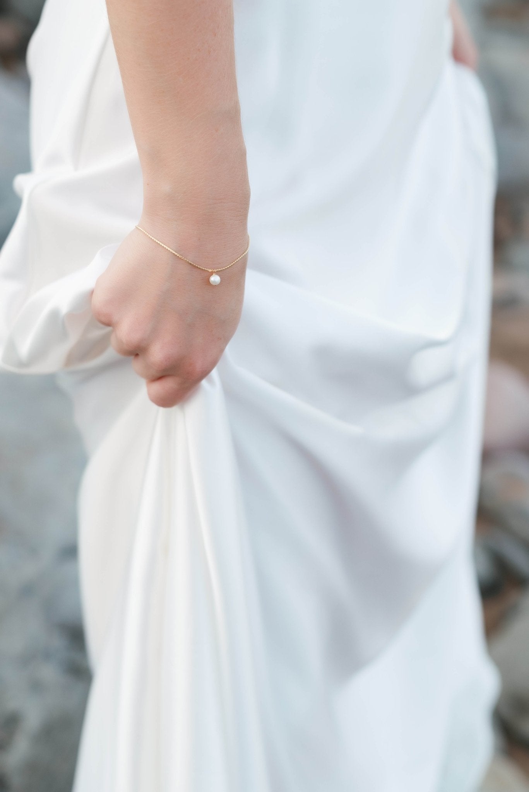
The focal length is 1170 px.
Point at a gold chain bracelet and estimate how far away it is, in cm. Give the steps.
Location: (206, 269)
Endpoints: (136, 226), (228, 268)
Apparent size = √((228 − 136)² + (268 − 226)²) = 101 px
Real size ≈ 5.2 cm
Distance = focal length × real size / apparent size = 1170 × 5.2 / 101 = 60.2 cm
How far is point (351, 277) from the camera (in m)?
0.742
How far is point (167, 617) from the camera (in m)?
0.652
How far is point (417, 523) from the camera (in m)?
0.801
